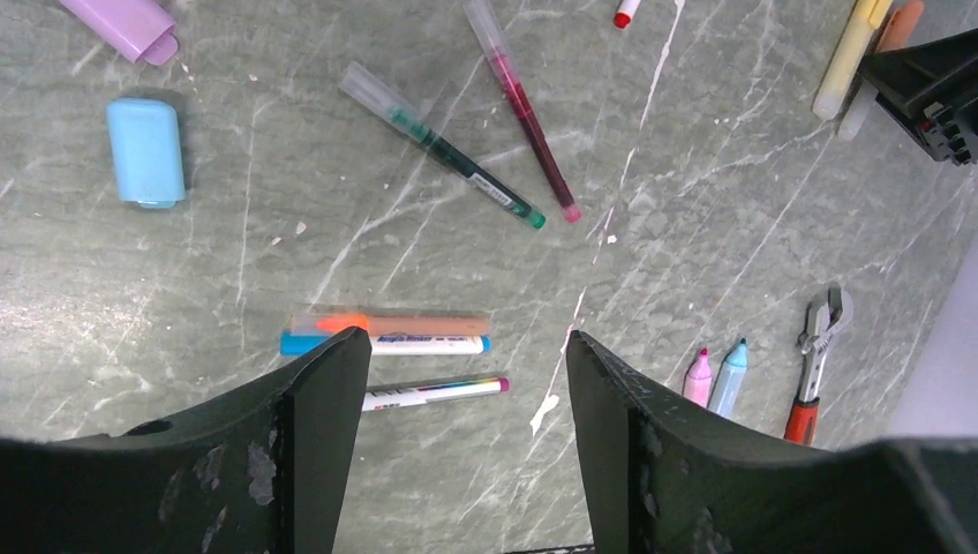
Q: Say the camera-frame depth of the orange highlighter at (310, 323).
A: 25.9 cm.
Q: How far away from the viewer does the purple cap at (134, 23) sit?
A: 18.6 cm.
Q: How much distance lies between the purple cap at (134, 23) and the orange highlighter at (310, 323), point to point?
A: 14.6 cm.
